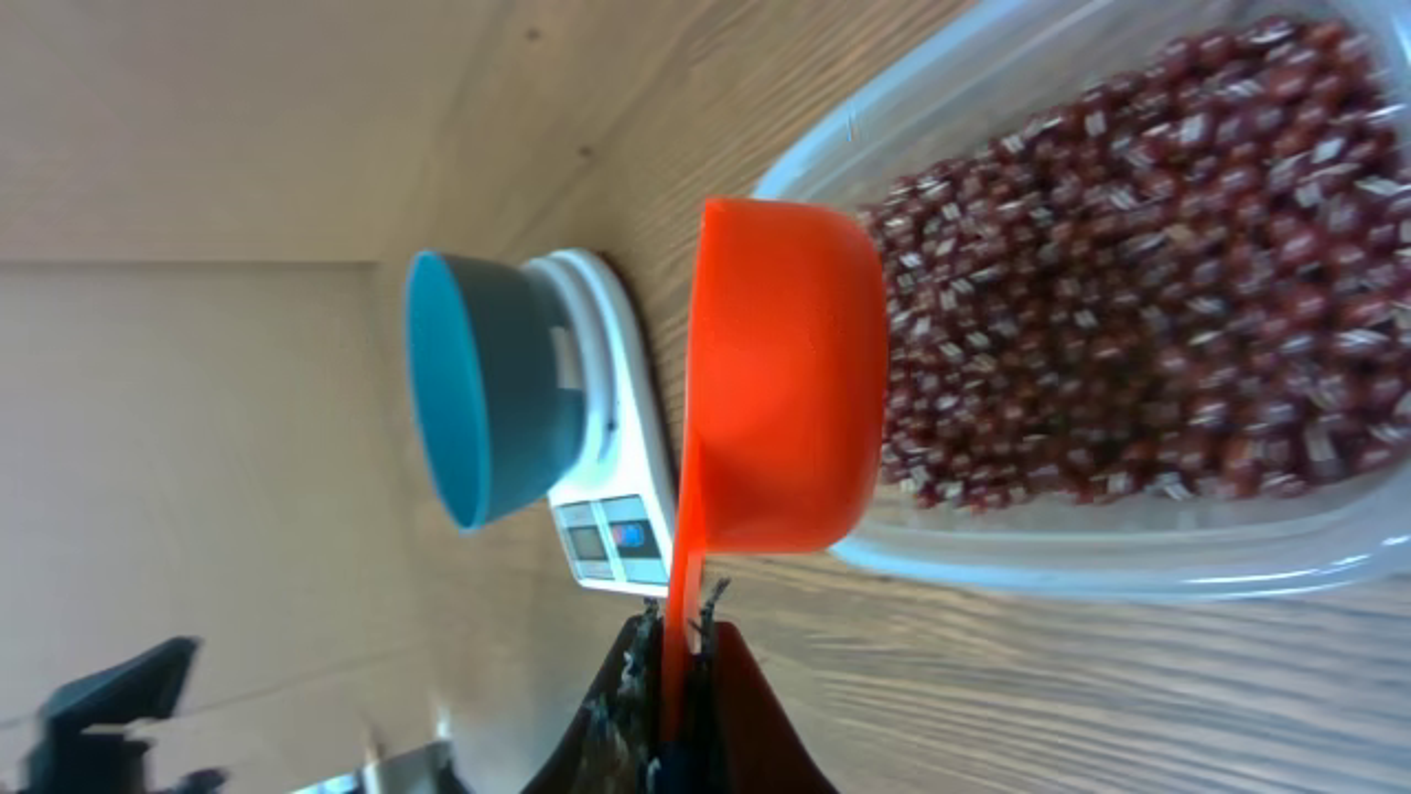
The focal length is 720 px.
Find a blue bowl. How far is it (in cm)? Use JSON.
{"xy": [497, 415], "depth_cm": 35.9}
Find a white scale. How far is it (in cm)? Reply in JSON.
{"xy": [614, 492], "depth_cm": 43.1}
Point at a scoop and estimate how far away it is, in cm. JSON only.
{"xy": [785, 338], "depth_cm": 10.2}
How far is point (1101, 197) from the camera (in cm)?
16.0
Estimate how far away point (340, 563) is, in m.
1.085
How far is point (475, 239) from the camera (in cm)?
66.4
